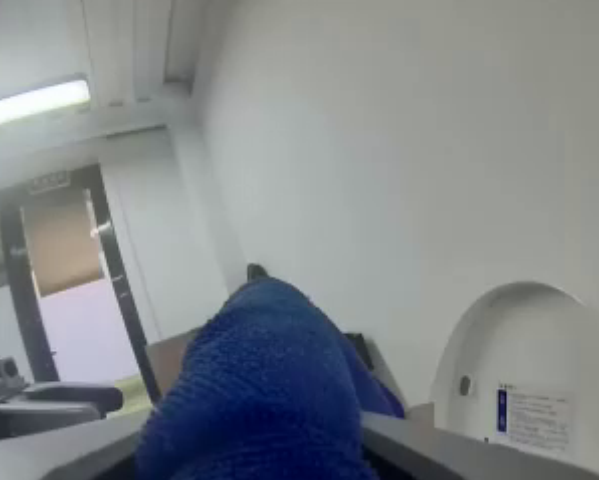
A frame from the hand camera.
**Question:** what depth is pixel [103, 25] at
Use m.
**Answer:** 1.28 m

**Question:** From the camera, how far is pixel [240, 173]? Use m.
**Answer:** 1.43 m

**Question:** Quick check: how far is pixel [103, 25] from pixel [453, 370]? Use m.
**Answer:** 2.14 m

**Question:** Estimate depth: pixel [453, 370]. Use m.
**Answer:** 0.52 m

